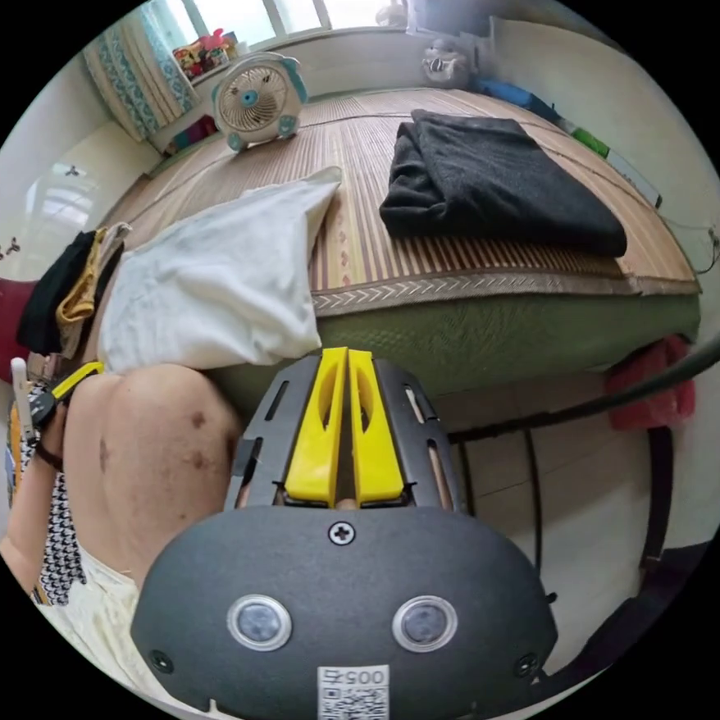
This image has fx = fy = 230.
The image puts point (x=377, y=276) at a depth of 22 cm.
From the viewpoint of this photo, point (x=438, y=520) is 5 cm away.
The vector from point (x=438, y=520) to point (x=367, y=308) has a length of 19 cm.
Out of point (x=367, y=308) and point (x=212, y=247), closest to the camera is point (x=367, y=308).
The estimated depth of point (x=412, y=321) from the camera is 21 cm.
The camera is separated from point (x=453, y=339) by 21 cm.
